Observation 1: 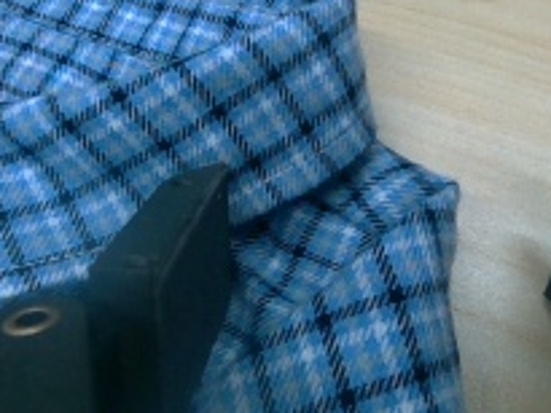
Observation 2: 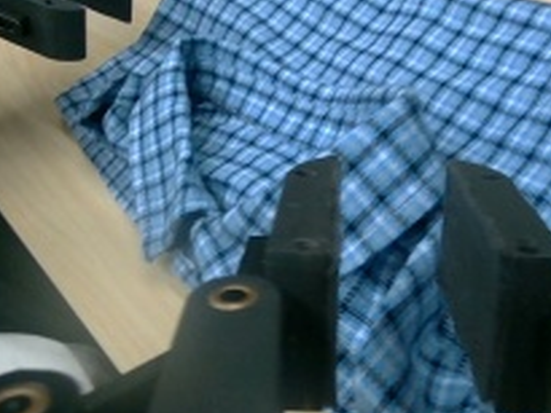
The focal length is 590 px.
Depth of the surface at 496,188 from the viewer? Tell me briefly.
Approximately 0.092 m.
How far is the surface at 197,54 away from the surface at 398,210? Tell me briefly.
It comes to 0.127 m.
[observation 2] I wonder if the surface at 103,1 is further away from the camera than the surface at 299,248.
Yes.
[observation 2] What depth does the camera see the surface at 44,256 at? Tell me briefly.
It's roughly 0.256 m from the lens.
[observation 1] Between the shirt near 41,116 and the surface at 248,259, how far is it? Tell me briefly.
That's roughly 0.041 m.
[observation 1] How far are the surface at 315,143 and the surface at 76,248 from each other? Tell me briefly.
Around 0.044 m.
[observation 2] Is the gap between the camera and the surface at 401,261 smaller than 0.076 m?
No.
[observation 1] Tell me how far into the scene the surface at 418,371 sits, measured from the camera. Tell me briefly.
Depth: 0.089 m.
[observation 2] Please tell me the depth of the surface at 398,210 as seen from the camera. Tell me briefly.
About 0.179 m.
